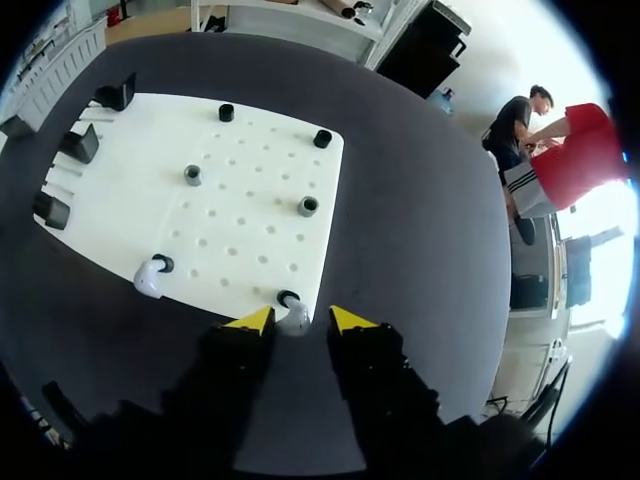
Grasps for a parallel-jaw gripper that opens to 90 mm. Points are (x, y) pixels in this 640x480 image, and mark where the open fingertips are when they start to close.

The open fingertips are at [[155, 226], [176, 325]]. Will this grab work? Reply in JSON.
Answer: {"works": true}

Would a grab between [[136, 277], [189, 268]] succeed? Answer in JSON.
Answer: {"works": true}

